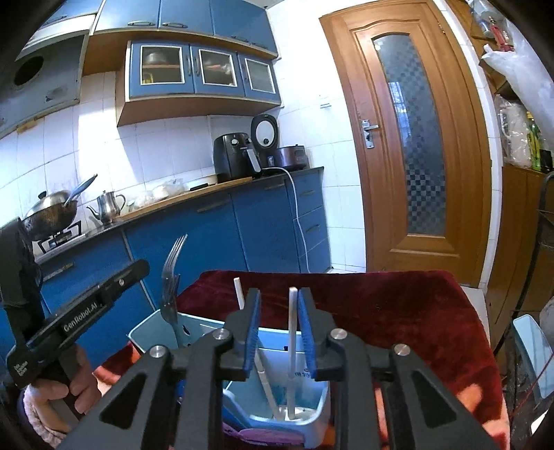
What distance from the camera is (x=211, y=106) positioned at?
1.081 m

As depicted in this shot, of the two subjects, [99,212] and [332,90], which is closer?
[99,212]

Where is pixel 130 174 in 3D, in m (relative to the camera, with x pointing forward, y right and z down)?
(0.930, -0.817, -0.365)

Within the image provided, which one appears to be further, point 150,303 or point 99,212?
point 99,212

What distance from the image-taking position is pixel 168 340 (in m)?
0.210

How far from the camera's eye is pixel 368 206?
1265mm

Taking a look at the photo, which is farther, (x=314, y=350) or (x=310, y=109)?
(x=310, y=109)

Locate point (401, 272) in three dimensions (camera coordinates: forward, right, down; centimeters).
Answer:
(36.8, 24.5, 6.3)

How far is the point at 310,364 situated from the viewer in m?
0.071

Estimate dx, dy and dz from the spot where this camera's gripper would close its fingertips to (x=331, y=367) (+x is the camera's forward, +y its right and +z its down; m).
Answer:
(-0.064, 0.018, 0.009)

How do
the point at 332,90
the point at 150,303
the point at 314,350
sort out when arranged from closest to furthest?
1. the point at 314,350
2. the point at 150,303
3. the point at 332,90

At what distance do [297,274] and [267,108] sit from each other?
1.438 metres

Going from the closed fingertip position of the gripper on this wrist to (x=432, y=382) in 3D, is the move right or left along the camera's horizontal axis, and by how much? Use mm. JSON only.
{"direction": "right", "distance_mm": 51}

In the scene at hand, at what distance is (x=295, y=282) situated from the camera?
0.425 meters

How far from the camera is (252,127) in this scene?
128.8cm

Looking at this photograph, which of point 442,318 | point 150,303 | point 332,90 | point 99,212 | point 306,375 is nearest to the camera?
point 306,375

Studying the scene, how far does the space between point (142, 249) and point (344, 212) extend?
1.245m

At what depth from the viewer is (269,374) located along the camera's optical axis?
0.538 ft

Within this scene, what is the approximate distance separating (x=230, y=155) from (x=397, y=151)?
0.957m

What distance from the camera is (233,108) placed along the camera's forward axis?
1225 mm

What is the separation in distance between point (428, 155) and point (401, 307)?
1083mm

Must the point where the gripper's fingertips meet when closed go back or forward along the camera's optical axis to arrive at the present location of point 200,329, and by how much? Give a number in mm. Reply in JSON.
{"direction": "forward", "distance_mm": 61}

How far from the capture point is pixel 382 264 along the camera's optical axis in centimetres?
133.6

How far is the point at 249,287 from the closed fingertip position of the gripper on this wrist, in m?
0.322

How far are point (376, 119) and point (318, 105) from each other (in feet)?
1.389

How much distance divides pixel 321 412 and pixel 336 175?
4.637 ft

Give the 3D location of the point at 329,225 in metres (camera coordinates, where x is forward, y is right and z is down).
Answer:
(1.532, 0.378, -0.112)
